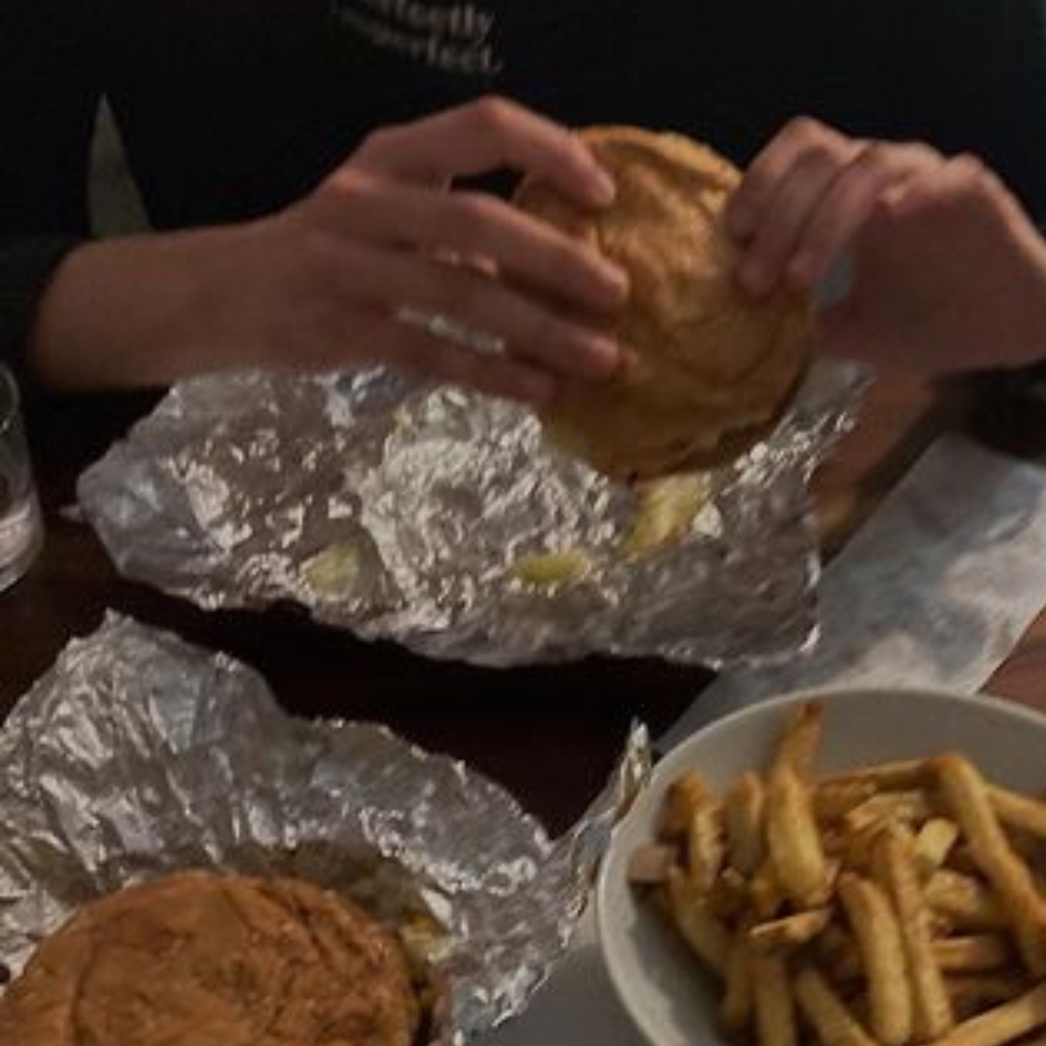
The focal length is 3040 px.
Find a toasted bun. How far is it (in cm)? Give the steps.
Pixel: (675, 317)
Opposite edges: (649, 134), (695, 466)
Apparent size = sqrt((695 - 649)^2 + (466 - 134)^2) = 335 px
True size: about 11.3 cm
Distance = focal length * true size / apparent size = 3040 * 11.3 / 335 = 102.5 cm
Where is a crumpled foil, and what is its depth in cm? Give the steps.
Pixel: (463, 523)
Opposite edges: (84, 483), (815, 556)
Apparent size = sqrt((815 - 84)^2 + (556 - 483)^2) = 735 px
True size: about 26.8 cm
Distance = focal length * true size / apparent size = 3040 * 26.8 / 735 = 110.8 cm
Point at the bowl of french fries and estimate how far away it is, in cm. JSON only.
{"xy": [918, 934], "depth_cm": 90.6}
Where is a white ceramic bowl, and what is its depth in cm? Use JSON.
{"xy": [1011, 762], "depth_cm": 100.4}
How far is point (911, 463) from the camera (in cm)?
116.5
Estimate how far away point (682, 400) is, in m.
1.022
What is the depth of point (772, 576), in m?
1.091
